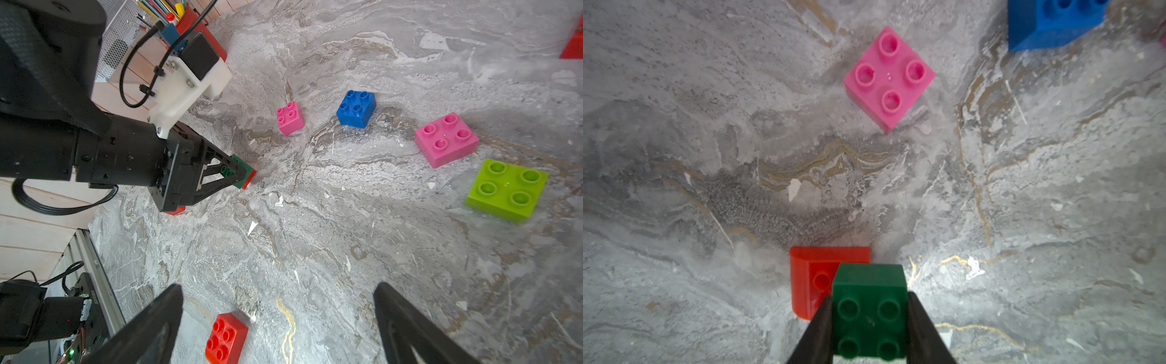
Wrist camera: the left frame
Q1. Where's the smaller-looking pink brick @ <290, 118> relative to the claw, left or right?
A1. Right.

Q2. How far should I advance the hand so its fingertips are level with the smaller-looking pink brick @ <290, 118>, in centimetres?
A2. 22.3 cm.

